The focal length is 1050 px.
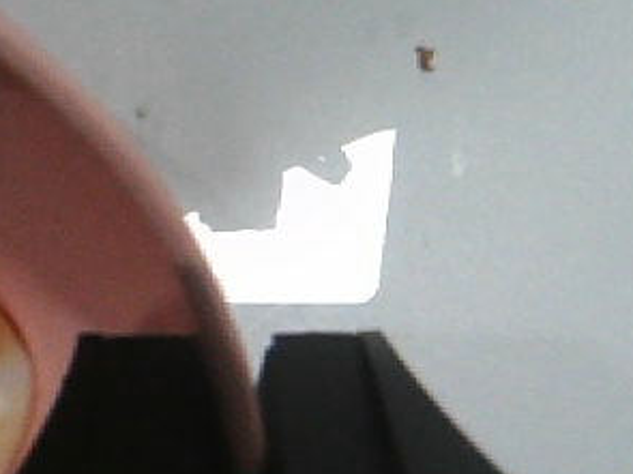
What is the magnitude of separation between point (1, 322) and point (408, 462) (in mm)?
84

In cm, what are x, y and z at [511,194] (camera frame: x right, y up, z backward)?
(3.1, 0.7, -17.5)

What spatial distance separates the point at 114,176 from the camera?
0.508 ft

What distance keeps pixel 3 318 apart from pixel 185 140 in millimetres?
38

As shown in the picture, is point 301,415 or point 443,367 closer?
point 301,415

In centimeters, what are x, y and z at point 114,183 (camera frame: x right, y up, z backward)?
(-3.0, 0.8, -15.5)

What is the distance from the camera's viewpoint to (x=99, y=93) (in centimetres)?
15.4

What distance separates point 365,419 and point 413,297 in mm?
83

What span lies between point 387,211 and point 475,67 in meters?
0.026

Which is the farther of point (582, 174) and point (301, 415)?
point (582, 174)

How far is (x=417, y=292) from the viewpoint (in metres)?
0.178

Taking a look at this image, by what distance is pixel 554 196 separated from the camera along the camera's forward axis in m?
0.176

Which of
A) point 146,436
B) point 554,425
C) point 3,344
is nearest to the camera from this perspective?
point 146,436

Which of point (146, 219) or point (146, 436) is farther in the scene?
point (146, 219)

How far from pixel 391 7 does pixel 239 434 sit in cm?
8.3

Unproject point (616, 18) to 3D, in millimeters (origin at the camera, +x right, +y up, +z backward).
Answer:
(46, 34, -167)

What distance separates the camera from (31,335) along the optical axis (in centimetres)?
15.6

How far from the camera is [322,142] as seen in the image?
16.5cm

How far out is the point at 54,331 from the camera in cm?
15.7

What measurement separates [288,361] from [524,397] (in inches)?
3.73

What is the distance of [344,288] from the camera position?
174mm

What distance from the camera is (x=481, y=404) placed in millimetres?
188

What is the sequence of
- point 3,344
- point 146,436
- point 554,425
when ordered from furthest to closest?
point 554,425 > point 3,344 > point 146,436
